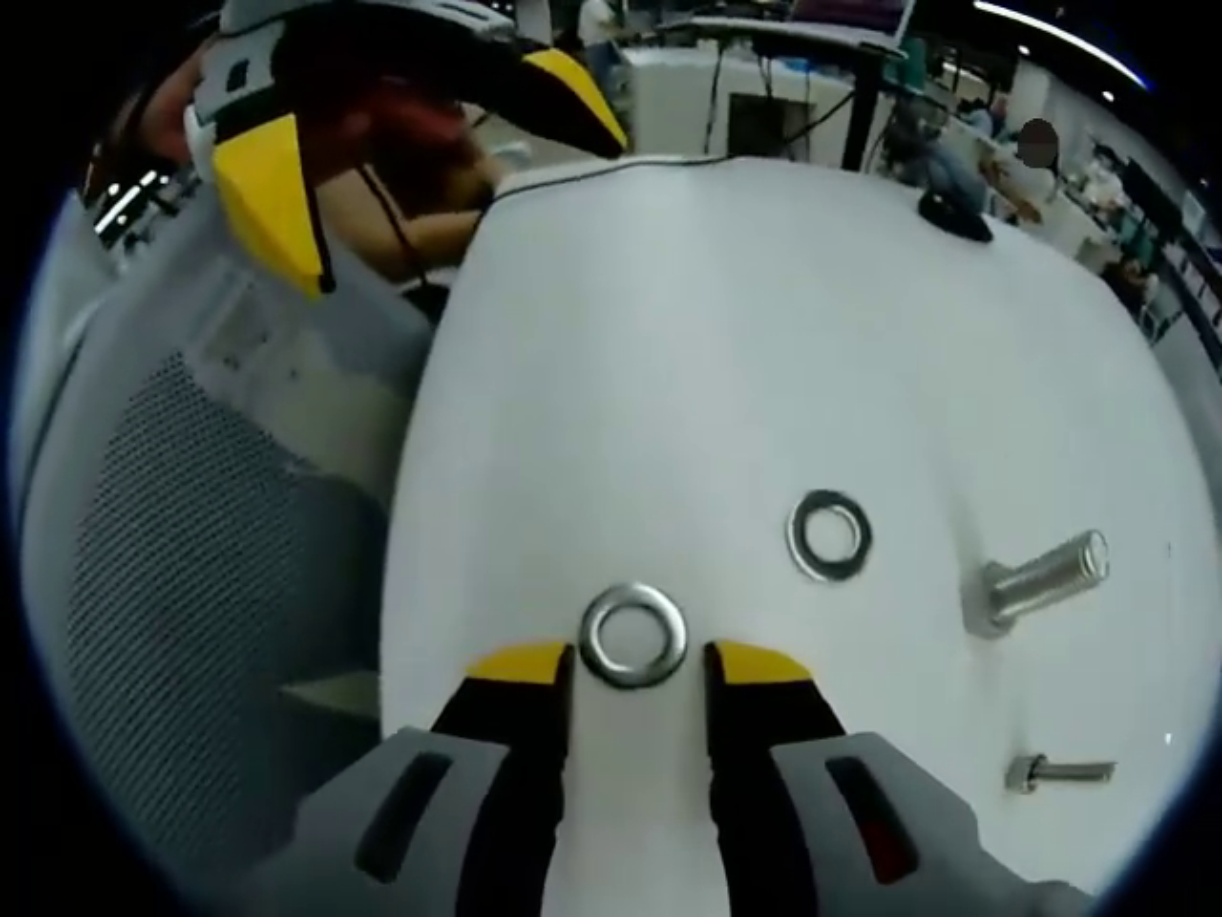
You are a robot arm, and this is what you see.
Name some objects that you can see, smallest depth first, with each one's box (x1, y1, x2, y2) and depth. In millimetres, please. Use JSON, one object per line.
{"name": "metal washer", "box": [579, 583, 687, 690], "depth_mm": 133}
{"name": "metal washer", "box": [787, 489, 873, 583], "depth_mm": 144}

